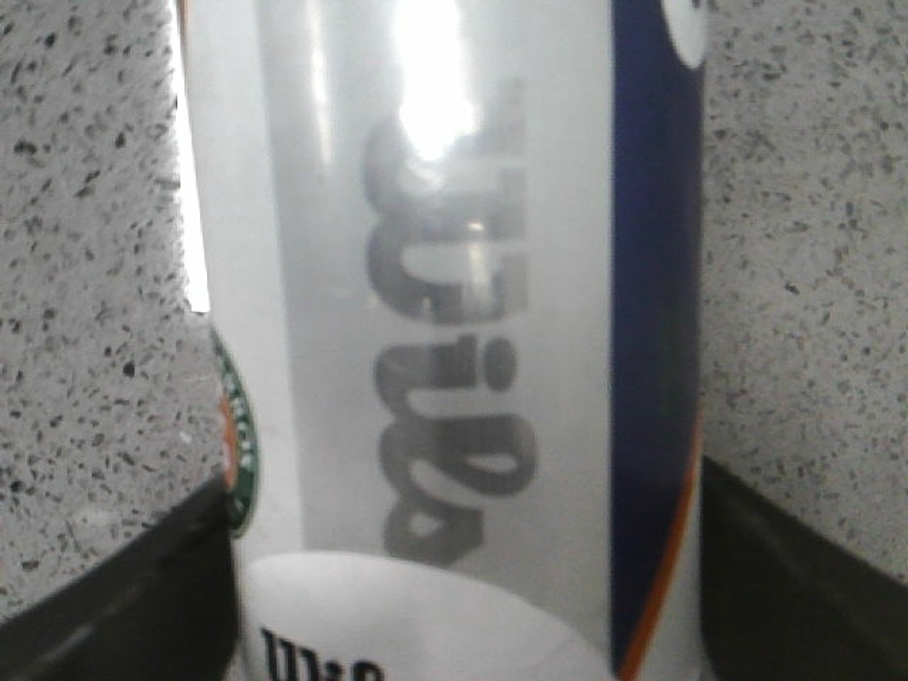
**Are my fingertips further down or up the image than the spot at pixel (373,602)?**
In the image, the fingertips appear further up.

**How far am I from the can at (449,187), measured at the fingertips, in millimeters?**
Close to 64 millimeters.

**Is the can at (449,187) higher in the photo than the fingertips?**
Yes.

